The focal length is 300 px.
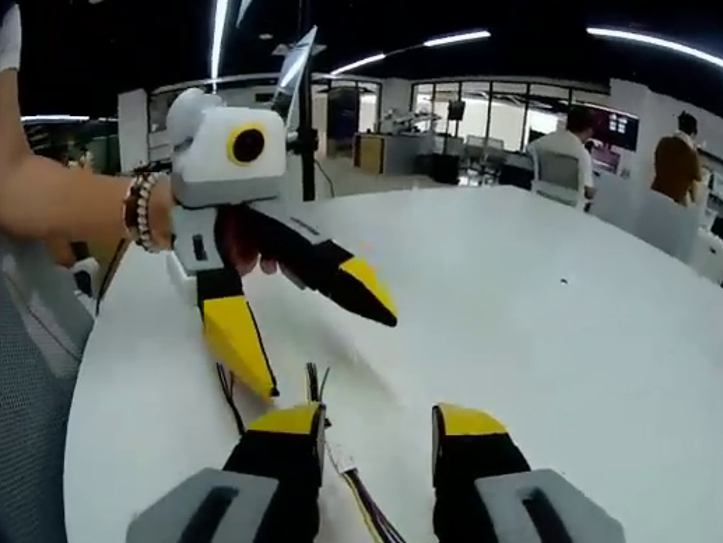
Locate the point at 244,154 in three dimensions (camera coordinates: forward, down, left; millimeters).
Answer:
(168, -75, 75)

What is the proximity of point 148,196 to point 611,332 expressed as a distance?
47.5 cm

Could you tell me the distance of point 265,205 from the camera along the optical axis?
20.0 cm

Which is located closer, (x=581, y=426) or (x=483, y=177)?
(x=581, y=426)

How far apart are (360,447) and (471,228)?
453mm

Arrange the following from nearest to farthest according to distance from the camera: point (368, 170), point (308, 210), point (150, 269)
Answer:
point (150, 269)
point (308, 210)
point (368, 170)

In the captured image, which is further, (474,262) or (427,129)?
(427,129)

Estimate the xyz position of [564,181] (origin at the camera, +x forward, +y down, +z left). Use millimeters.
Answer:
(1738, -678, -1486)

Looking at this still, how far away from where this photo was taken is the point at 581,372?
20.1cm

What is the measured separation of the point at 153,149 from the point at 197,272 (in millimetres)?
6079

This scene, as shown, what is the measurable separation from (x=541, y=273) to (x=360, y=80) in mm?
6380

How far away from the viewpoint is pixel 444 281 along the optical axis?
13.54 inches

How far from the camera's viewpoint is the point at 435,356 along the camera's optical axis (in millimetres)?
235

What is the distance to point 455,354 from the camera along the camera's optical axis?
9.27 inches

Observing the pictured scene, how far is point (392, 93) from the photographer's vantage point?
5.399 m

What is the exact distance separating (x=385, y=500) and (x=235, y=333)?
12.2 centimetres

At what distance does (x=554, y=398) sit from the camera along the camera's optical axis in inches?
7.19

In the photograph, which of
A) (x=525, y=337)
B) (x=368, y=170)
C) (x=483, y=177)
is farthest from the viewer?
(x=368, y=170)

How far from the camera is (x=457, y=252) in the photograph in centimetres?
42.1

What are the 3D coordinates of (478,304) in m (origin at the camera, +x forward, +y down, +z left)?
(0.302, 0.035, -0.127)

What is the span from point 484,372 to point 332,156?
578.7 cm

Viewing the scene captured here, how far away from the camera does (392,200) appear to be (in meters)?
0.674
